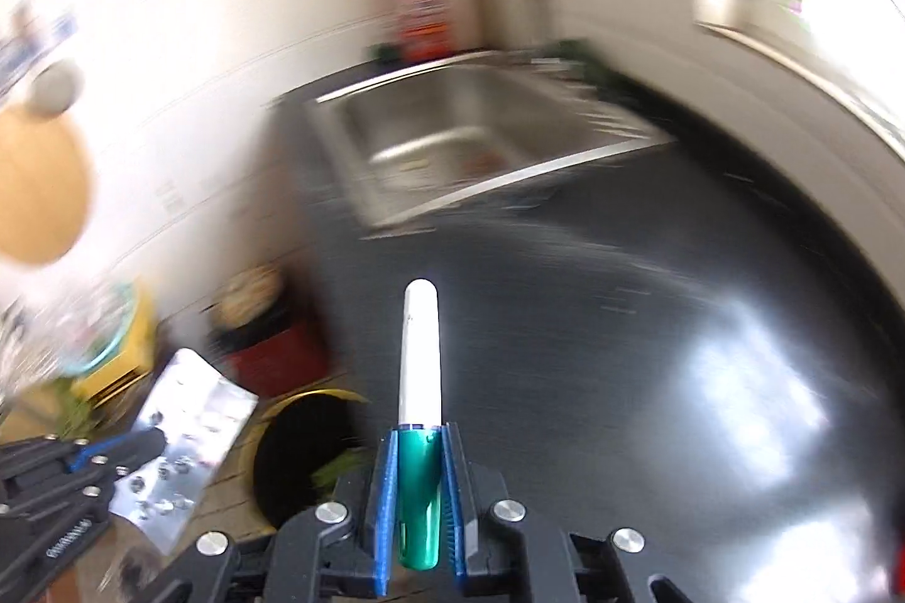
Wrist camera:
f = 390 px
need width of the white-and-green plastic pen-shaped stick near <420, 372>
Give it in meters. 0.013 m
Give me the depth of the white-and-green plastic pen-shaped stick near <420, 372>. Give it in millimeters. 124 mm
